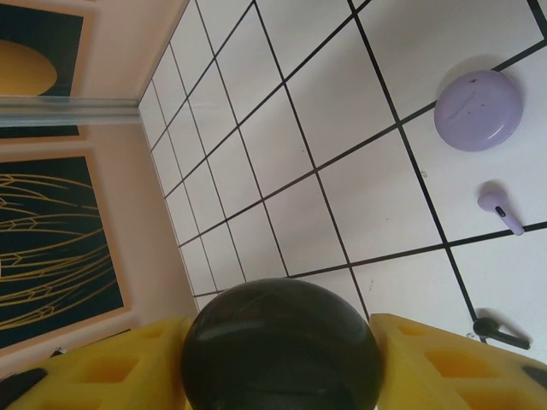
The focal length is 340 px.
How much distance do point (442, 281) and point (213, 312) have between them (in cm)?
23.3

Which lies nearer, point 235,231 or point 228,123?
point 228,123

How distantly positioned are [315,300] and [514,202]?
0.651 feet

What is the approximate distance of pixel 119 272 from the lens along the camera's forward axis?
647 millimetres

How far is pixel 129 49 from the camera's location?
1.880ft

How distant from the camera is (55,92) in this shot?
627 mm

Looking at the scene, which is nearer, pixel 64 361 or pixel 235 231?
pixel 64 361

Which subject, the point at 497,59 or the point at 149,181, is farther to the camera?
the point at 149,181

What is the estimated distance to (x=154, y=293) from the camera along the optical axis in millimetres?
668

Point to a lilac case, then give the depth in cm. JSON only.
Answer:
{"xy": [479, 110], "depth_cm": 20.3}

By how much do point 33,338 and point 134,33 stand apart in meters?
0.527

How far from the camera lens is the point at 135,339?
76mm

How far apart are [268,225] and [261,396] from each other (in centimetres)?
34.6

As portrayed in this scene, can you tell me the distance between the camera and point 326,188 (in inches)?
13.21

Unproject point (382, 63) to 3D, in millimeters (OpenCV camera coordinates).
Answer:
(87, -115, 266)

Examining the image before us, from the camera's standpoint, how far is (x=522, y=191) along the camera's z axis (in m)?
0.210

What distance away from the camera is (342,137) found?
310mm

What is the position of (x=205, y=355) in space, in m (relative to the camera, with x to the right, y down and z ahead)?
(-0.015, 0.034, 0.077)
